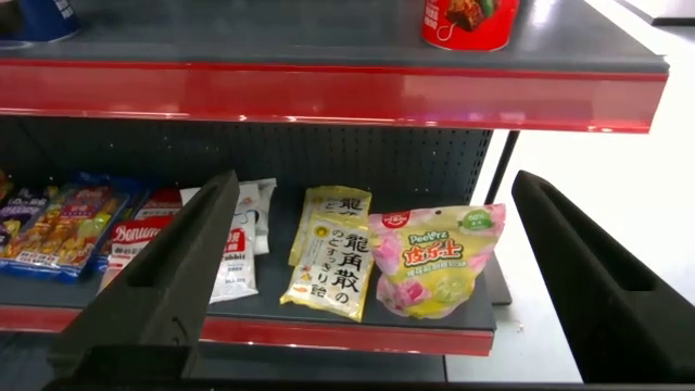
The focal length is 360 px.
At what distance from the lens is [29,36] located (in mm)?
258

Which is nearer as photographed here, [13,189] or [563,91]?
[563,91]

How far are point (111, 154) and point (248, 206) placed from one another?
12.67 inches

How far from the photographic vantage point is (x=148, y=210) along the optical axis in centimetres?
69.4

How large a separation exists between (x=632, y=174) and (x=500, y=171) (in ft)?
3.763

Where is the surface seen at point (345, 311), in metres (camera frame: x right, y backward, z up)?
(-0.006, -0.557, -0.175)

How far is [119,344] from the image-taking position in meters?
0.066

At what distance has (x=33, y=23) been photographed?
0.254m

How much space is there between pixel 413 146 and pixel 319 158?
18.2 centimetres

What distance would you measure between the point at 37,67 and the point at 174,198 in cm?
50.2

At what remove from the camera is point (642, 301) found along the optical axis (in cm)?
7.6

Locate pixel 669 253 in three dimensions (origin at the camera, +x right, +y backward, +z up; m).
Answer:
(1.205, -1.353, -0.202)

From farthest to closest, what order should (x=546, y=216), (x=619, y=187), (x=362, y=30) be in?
(x=619, y=187) > (x=362, y=30) > (x=546, y=216)

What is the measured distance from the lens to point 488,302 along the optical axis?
1.939ft

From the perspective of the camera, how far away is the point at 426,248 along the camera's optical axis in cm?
48.3

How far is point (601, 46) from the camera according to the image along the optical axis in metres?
0.256

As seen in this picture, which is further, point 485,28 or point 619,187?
point 619,187

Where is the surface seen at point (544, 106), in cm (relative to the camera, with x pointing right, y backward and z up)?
(13.4, -24.5, 6.4)

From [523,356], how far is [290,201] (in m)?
0.881

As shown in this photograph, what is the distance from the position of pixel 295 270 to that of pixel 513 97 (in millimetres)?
450

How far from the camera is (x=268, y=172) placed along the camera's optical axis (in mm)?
730

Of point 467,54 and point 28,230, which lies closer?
point 467,54

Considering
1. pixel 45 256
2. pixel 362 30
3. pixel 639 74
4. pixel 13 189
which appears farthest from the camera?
pixel 13 189
